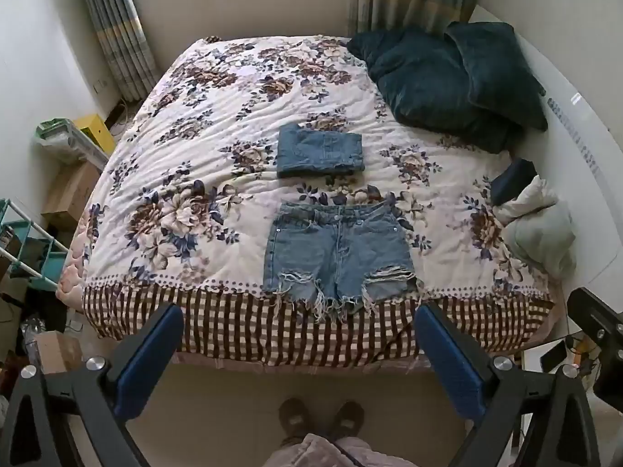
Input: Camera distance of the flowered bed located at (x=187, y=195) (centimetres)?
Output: approx. 88.1 centimetres
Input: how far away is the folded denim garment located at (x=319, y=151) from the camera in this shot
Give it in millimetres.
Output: approx. 921 millimetres
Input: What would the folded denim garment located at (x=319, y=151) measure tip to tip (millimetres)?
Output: approx. 297 millimetres
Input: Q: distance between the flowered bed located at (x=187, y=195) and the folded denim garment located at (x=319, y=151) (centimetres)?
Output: approx. 46.5 centimetres
